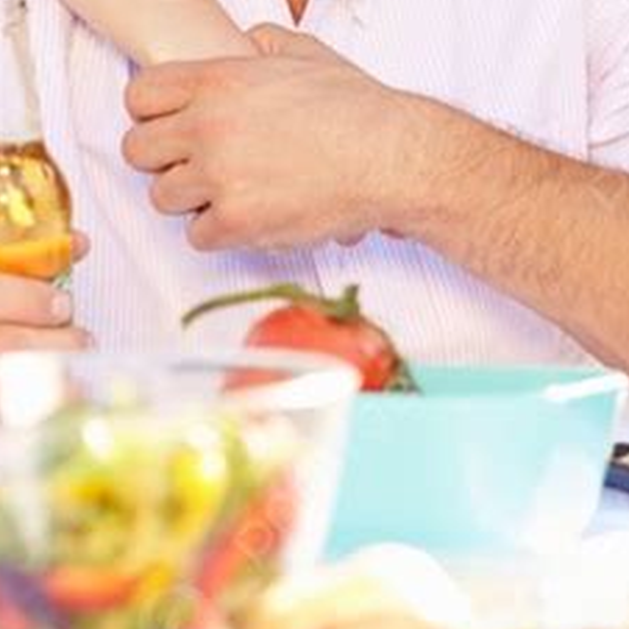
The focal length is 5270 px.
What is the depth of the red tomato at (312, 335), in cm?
224.7
